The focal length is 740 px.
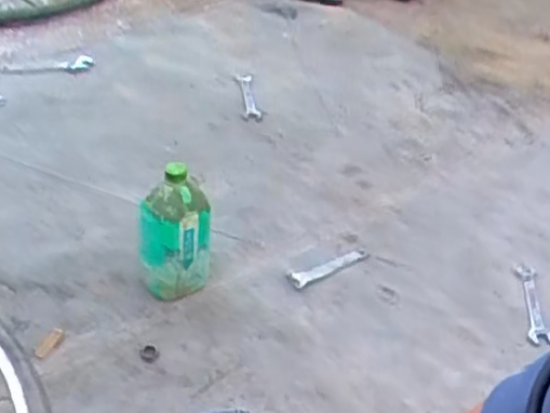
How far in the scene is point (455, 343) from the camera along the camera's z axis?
1.080 m

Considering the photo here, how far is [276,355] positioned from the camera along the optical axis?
1041 millimetres

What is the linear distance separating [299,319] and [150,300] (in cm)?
22.2

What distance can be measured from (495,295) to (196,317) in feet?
1.525

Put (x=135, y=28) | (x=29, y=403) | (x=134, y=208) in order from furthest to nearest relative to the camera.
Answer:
1. (x=135, y=28)
2. (x=134, y=208)
3. (x=29, y=403)

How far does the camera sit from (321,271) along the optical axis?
114.7 cm

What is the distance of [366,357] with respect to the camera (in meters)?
1.030

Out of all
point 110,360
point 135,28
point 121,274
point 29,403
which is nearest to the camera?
point 29,403

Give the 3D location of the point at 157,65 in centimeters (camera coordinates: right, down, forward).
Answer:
(-25.0, -29.9, 156.2)

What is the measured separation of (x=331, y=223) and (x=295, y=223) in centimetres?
6.0

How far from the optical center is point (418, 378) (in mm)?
1024

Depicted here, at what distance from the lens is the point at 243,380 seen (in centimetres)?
101.6

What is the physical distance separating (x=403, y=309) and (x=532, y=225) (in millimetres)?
253

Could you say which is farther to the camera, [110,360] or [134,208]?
[134,208]

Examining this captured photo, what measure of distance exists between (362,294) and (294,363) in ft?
0.529

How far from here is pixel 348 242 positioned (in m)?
1.211

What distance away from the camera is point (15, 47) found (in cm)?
180.3

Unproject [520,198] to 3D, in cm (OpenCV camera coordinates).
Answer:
(39.2, -1.3, 118.2)

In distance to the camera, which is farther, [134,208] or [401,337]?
[134,208]

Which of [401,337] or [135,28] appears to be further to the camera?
[135,28]

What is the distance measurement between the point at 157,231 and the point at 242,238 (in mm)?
229

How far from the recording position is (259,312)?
1.098 metres

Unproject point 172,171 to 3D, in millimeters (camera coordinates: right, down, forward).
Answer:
(-139, -48, 1000)
